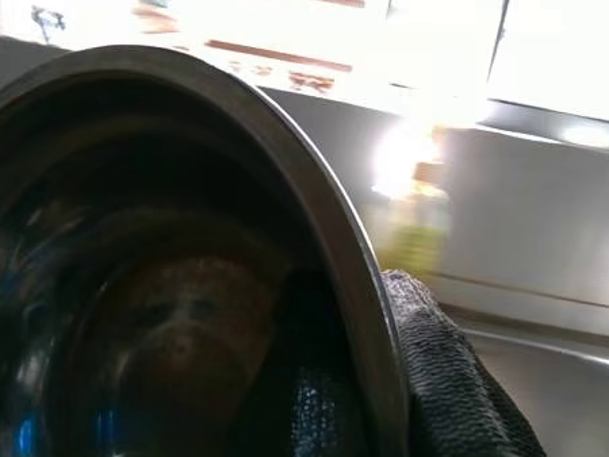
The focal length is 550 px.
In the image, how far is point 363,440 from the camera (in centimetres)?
6.1

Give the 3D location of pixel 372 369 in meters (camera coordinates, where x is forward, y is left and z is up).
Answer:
(0.062, -0.008, -0.016)

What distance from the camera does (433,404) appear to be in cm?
6.1

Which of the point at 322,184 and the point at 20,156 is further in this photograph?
the point at 20,156

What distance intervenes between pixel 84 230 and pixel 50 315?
25 mm

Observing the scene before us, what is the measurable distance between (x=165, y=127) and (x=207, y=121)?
0.79 inches

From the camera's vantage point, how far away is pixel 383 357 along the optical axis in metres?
0.063

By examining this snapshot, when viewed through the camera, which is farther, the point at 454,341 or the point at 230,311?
the point at 230,311

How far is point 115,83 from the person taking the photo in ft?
0.318

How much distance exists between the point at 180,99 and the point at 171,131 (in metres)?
0.021

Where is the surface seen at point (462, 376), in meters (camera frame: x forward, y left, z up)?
(0.063, -0.018, -0.017)

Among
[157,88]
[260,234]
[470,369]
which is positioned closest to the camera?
[470,369]

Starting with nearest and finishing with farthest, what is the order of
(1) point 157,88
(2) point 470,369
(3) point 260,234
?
(2) point 470,369
(1) point 157,88
(3) point 260,234

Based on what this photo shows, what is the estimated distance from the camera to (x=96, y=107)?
0.108 meters

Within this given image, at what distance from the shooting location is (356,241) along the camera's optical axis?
66mm

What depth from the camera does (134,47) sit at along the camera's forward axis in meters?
0.092

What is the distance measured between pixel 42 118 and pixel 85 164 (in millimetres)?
16

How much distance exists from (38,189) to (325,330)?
9.0cm

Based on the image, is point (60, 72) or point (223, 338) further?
point (223, 338)

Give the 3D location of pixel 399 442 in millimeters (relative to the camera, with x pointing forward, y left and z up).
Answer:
(62, -11, -24)

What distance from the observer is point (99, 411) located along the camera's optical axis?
5.36 inches

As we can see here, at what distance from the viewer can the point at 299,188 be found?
69mm

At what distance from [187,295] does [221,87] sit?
0.223 ft
